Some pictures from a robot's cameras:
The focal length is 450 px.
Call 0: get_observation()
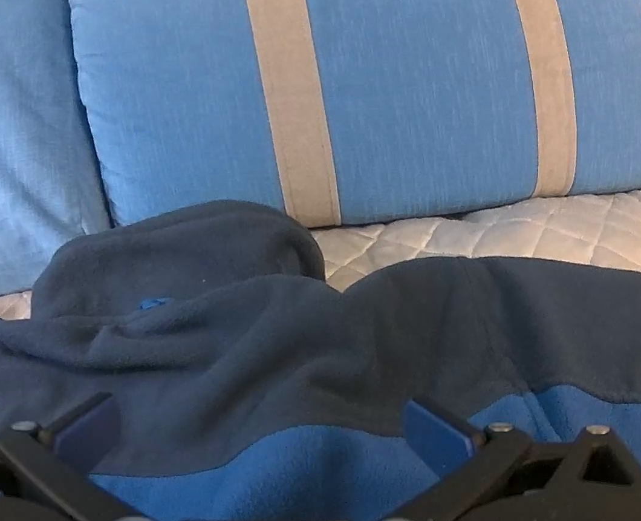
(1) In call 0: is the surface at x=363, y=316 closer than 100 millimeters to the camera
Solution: nope
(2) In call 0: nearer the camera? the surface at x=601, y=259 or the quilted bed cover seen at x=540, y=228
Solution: the surface at x=601, y=259
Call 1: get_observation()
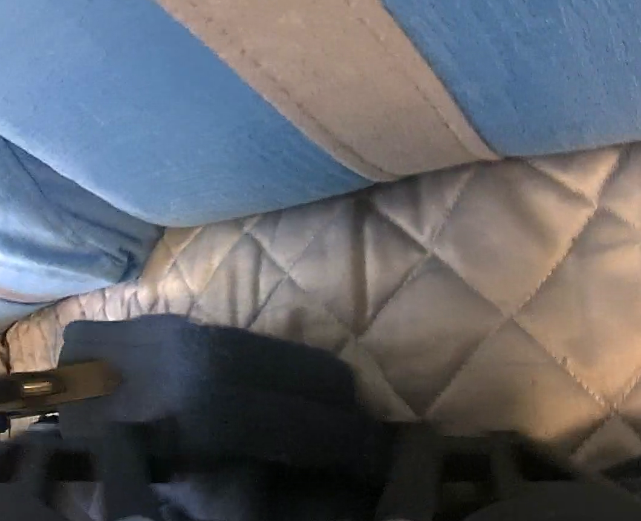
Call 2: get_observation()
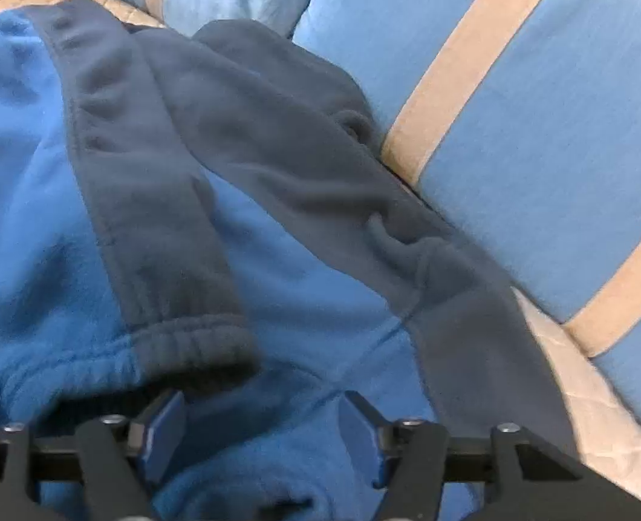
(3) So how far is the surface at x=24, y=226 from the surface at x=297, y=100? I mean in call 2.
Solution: I get 231 millimeters.
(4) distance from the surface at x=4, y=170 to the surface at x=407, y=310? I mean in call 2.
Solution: 244 millimeters or so.
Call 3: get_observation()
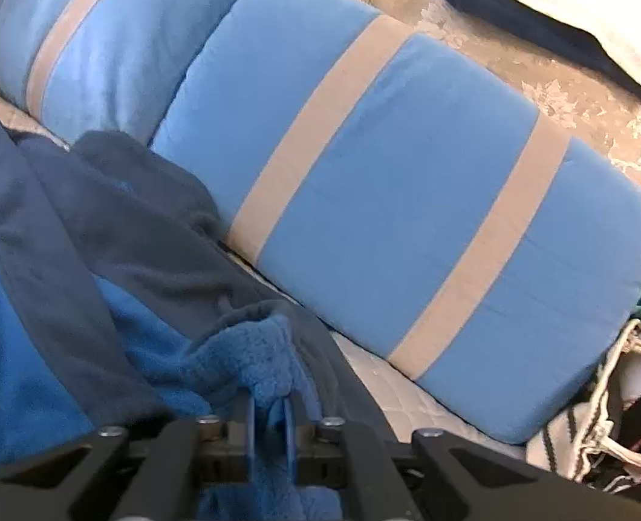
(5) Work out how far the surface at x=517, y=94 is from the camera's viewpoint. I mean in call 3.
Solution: Its depth is about 438 millimeters.
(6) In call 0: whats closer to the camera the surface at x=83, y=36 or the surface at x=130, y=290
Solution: Closer: the surface at x=130, y=290
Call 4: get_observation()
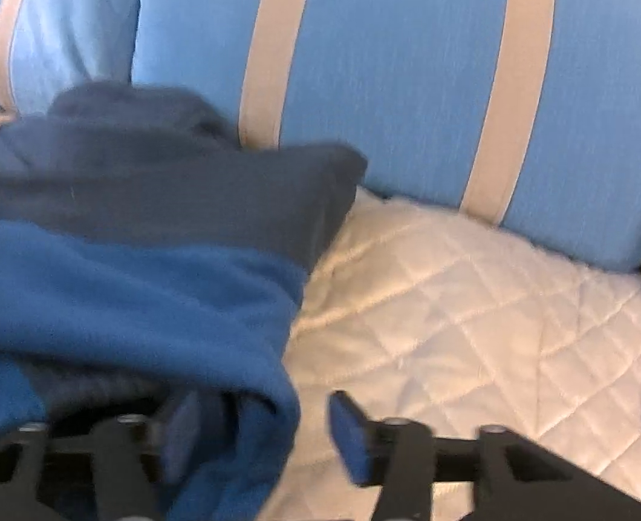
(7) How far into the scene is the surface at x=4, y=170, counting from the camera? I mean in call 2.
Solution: 202 millimeters.
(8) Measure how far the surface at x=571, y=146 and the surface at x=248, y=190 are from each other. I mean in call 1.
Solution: Roughly 110 millimeters.
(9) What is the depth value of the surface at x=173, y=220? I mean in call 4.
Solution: Somewhere near 268 millimeters.
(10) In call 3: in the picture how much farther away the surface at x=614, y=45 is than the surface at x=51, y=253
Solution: The surface at x=614, y=45 is 74 millimeters farther back.
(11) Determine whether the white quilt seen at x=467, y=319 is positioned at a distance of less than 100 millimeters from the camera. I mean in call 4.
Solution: nope
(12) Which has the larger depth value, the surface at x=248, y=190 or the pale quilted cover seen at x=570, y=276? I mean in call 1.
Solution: The surface at x=248, y=190, it's more distant.
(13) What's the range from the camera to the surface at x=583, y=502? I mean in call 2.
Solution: It's roughly 56 millimeters from the lens.
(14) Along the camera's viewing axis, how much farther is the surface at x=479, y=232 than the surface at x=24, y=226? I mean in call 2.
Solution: That's about 188 millimeters.
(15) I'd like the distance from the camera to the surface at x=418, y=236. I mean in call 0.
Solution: Approximately 359 millimeters.
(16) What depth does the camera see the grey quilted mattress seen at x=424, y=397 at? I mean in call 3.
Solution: Around 464 millimeters.
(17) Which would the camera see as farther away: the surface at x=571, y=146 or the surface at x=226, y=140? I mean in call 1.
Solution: The surface at x=226, y=140.
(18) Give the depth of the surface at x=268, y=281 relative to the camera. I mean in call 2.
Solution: Depth: 229 millimeters.
